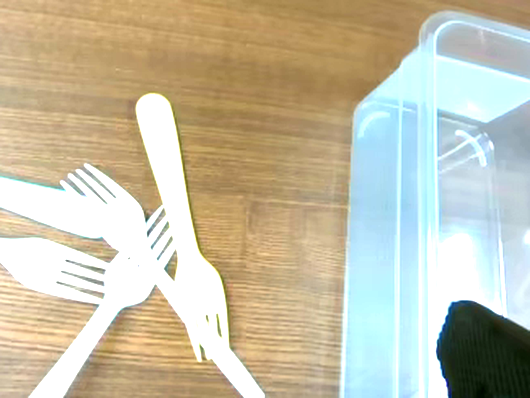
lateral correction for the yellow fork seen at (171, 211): left
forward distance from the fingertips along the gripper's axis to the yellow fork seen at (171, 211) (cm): 19.5
